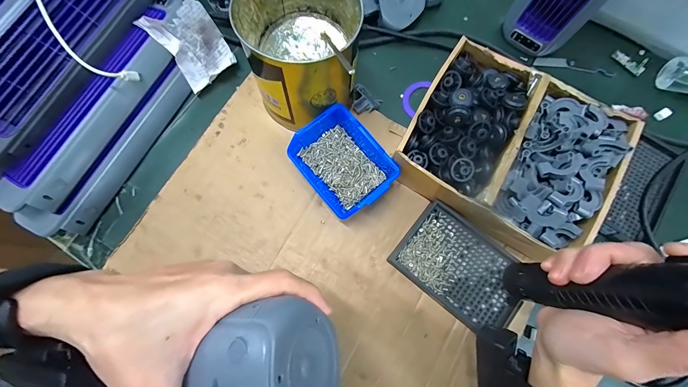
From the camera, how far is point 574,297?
208mm

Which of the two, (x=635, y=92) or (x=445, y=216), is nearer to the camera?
(x=445, y=216)

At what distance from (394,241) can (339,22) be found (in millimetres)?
259

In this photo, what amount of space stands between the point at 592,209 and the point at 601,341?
0.154 meters

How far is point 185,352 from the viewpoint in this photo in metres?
0.173

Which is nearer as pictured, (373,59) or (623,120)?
(623,120)

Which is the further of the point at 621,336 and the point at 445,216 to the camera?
the point at 445,216

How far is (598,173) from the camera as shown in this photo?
0.937 feet

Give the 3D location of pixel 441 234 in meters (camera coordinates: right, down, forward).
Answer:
(0.111, 0.046, 0.335)

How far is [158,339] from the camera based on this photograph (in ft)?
0.549

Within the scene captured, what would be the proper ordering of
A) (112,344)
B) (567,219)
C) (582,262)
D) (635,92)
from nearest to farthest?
(112,344) → (582,262) → (567,219) → (635,92)

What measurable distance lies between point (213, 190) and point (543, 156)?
367 mm

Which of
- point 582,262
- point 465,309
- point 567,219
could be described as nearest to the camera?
point 582,262

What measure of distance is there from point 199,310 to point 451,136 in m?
0.269

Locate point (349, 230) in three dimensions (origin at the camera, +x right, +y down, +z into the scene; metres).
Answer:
(0.006, 0.043, 0.348)

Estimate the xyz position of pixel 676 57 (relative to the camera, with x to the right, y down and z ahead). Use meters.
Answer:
(0.431, -0.176, 0.382)

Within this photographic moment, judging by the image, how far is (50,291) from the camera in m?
0.168

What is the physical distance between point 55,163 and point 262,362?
1.056 feet

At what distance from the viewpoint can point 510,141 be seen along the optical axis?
11.95 inches

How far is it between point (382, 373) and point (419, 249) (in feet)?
0.447

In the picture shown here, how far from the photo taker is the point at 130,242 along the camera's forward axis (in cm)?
33.8

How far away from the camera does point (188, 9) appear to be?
1.102ft

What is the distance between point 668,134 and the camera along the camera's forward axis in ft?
1.250
